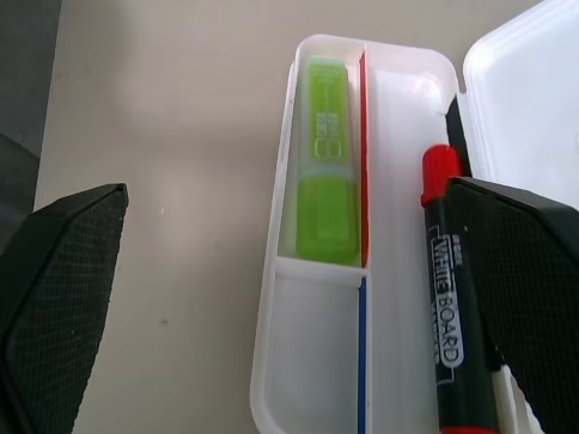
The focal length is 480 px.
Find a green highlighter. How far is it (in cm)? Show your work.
Pixel: (327, 205)
Endpoints: (299, 161), (352, 161)
Apparent size = 352 - 299 = 53 px
Physical size: about 2.4 cm
Depth = focal length * physical size / apparent size = 480 * 2.4 / 53 = 21.7 cm
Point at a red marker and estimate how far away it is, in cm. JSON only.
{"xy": [468, 421], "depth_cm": 15.2}
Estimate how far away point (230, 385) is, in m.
0.171
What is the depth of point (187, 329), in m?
0.183
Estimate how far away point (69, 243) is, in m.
0.072
